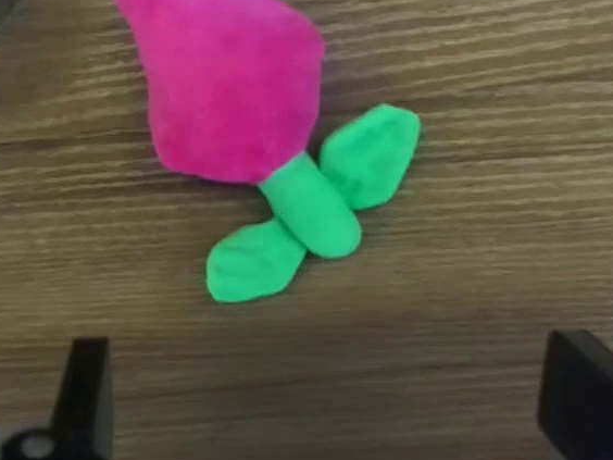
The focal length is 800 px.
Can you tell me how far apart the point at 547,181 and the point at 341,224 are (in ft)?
0.241

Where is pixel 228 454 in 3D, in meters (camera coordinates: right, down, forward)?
(-0.030, 0.088, 0.307)

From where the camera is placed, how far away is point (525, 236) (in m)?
0.293

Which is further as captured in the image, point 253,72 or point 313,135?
point 313,135

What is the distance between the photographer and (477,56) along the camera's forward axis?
280mm

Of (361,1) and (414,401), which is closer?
(361,1)

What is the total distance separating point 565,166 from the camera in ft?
0.946

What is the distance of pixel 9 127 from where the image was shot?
28.0 cm

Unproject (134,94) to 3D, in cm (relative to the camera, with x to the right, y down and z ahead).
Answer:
(-6.1, -4.8, 27.9)

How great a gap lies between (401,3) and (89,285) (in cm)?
14.8

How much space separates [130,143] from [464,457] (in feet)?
0.563

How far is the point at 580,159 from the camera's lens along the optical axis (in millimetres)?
288

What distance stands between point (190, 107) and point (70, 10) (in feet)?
0.216

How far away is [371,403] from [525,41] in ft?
0.453

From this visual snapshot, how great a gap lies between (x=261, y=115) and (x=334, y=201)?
0.041 meters

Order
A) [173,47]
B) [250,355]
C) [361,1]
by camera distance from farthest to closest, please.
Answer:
[250,355] > [361,1] > [173,47]

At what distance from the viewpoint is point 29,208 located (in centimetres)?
28.7

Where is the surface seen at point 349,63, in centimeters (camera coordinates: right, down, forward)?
(1.4, -5.6, 27.9)

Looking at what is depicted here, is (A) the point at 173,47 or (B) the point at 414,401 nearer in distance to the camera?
(A) the point at 173,47

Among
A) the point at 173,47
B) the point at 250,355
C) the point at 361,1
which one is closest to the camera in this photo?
the point at 173,47

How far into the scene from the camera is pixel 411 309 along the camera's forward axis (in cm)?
29.7

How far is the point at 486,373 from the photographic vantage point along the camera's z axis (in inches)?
11.91

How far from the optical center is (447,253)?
0.293 metres
